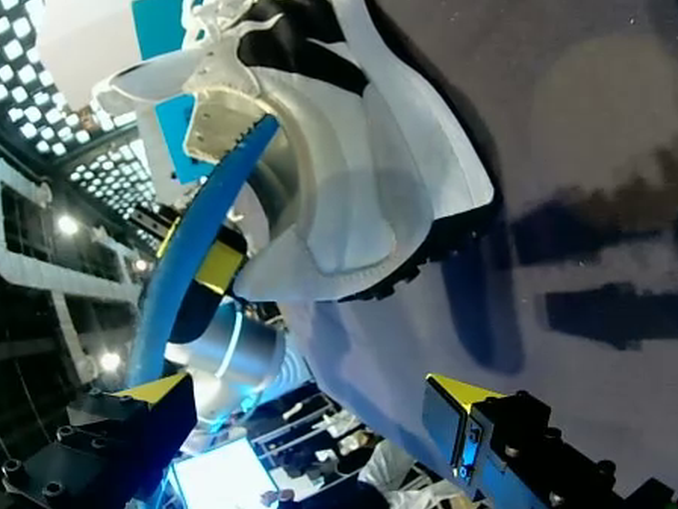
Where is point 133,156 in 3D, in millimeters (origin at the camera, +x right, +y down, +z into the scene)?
(-4422, -2193, 5680)

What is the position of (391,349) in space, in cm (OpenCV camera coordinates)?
(5.6, 9.9, 32.3)

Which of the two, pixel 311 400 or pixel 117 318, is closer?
pixel 311 400

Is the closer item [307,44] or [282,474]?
[307,44]

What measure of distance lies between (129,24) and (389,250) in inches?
220.89

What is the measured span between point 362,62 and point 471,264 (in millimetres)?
124

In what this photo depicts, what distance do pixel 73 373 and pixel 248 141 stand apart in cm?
665.4

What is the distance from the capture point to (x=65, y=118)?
4023 millimetres

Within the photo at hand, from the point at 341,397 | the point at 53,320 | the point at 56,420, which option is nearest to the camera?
the point at 341,397

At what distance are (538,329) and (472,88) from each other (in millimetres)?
123

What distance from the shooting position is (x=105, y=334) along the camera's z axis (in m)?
5.33

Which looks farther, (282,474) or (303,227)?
(282,474)

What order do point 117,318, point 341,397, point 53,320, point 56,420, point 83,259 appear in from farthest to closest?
point 117,318 → point 83,259 → point 53,320 → point 56,420 → point 341,397

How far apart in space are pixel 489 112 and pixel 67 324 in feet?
22.55

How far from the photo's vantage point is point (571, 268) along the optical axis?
0.11 metres

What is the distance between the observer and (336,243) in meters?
0.12

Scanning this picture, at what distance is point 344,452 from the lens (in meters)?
3.23

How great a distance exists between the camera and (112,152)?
5294 millimetres

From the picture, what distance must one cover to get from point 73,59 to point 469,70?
5954 millimetres

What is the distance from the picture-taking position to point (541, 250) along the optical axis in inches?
4.97

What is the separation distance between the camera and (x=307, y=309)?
1.989 ft

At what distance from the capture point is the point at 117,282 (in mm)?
6172

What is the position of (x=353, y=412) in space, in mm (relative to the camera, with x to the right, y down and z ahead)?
(36, 339, 626)
